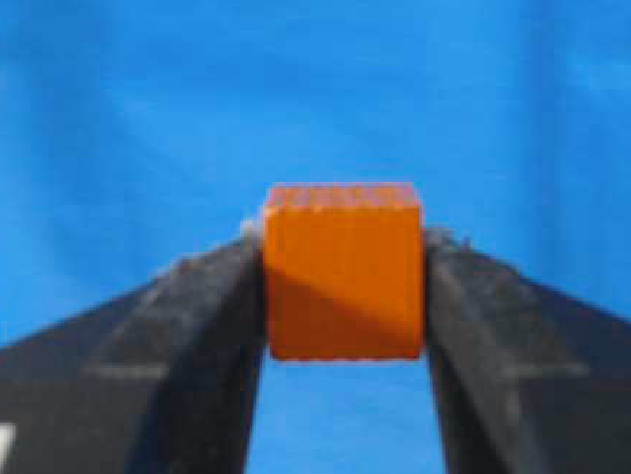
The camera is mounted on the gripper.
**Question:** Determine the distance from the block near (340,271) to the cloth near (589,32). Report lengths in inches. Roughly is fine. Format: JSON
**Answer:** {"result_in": 9}

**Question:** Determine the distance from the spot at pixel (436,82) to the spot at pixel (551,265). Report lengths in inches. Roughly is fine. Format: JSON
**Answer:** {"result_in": 3}

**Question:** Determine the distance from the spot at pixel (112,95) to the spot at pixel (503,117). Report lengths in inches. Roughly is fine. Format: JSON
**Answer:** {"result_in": 6}

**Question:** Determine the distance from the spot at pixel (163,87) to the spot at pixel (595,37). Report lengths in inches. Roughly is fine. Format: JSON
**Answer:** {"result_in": 7}

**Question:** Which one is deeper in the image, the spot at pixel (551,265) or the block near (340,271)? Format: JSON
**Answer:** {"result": "spot at pixel (551,265)"}

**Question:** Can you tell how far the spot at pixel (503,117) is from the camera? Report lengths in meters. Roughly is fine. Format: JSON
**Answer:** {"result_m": 0.36}

